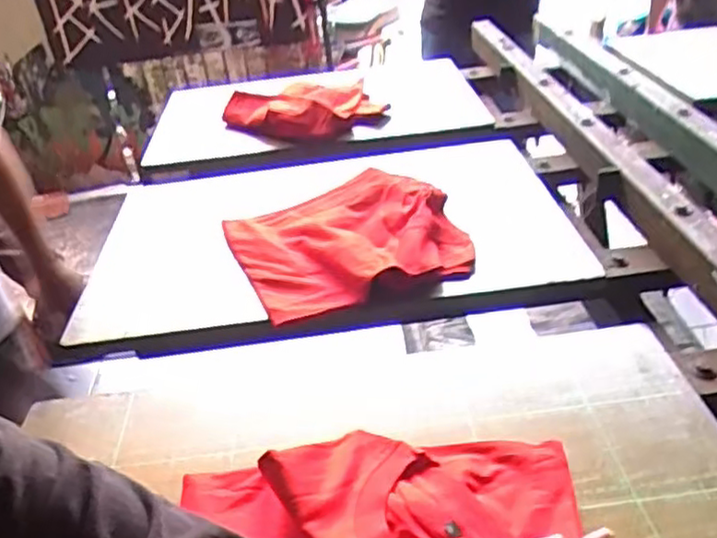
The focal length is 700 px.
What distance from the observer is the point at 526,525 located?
0.50 meters

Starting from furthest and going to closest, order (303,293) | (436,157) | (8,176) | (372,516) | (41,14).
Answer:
(41,14)
(436,157)
(8,176)
(303,293)
(372,516)

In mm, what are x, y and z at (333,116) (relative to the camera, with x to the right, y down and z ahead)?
(-40, -239, 1093)

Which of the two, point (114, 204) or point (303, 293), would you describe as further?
point (114, 204)

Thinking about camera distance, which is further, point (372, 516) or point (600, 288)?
point (600, 288)

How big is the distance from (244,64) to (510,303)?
2.23 m

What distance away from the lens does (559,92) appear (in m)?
1.12

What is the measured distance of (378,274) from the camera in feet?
2.37

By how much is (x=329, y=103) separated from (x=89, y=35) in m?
1.92

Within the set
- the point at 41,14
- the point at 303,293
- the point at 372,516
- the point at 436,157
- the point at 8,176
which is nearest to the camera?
the point at 372,516

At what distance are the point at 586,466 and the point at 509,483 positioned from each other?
0.06 meters

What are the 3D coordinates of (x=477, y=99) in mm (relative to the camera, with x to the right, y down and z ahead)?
(255, -364, 1491)

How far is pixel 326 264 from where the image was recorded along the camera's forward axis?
0.78m

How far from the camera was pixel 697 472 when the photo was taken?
0.52 metres

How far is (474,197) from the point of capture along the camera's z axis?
1140mm

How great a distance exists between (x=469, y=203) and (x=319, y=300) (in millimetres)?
475

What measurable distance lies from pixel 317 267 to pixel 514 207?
0.50 metres

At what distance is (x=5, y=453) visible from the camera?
1.095 feet

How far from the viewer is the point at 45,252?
3.330 feet

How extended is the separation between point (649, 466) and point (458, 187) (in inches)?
26.42

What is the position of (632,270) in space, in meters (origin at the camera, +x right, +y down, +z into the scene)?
(0.303, 0.002, 0.769)

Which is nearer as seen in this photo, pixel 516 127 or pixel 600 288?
pixel 600 288

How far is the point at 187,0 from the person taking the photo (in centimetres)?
261.3
